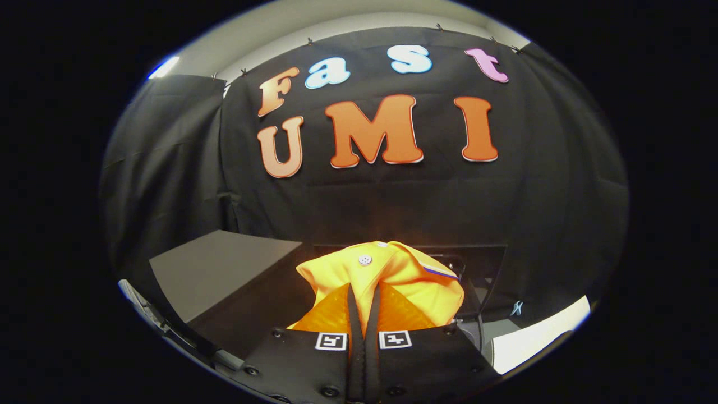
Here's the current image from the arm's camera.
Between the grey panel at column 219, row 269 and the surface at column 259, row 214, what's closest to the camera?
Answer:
The grey panel at column 219, row 269.
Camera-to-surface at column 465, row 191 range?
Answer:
Maybe 626 millimeters.
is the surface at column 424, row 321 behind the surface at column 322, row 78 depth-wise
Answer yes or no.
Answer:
no
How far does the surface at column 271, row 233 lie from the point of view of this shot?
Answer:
985 millimeters.
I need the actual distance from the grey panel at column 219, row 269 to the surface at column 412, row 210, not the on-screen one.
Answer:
About 660 millimeters apart.
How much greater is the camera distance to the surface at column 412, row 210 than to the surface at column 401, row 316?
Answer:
The surface at column 412, row 210 is 613 millimeters farther back.
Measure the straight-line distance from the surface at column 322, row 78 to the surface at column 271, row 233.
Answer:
Just about 1003 millimeters.
